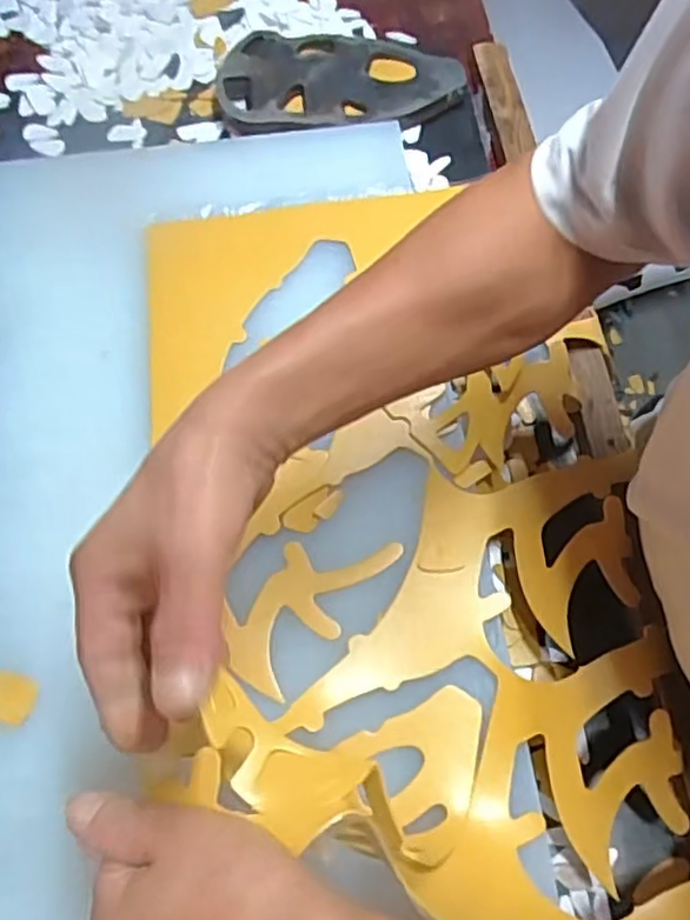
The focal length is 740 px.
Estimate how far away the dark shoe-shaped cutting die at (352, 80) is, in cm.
69.2
